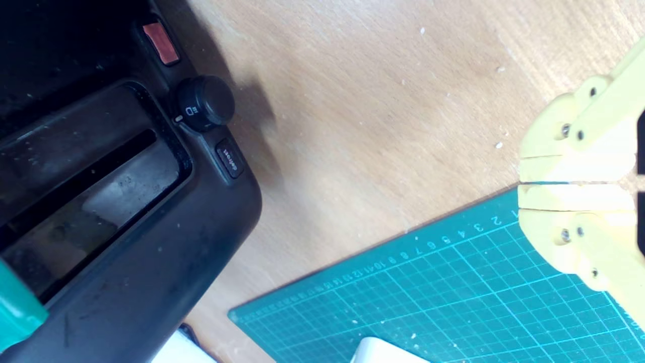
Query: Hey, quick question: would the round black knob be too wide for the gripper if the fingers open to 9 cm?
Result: No
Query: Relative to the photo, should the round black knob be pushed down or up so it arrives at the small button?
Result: Down
